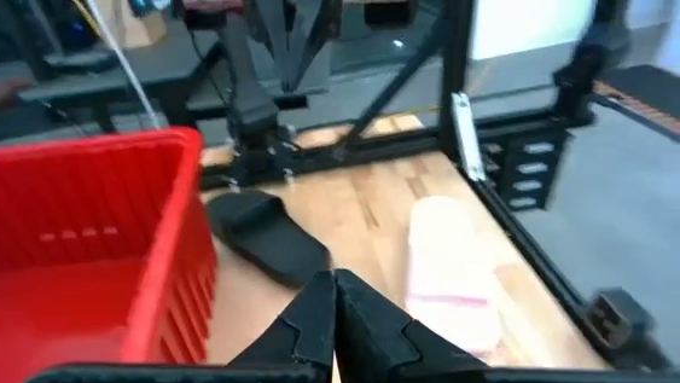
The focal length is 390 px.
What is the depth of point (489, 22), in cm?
336.3
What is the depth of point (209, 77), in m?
1.04
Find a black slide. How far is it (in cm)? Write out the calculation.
Location: (254, 227)
Opposite edges: (245, 258), (288, 215)
Span in pixels = sqrt((288 - 245)^2 + (258 - 215)^2) = 61 px
True span: about 9.9 cm
Depth = focal length * true span / span in pixels = 390 * 9.9 / 61 = 63.3 cm
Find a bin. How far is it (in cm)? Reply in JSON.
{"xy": [60, 254], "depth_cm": 62.2}
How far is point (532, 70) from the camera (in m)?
3.21
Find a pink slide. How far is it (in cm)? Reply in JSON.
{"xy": [453, 284], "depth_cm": 44.7}
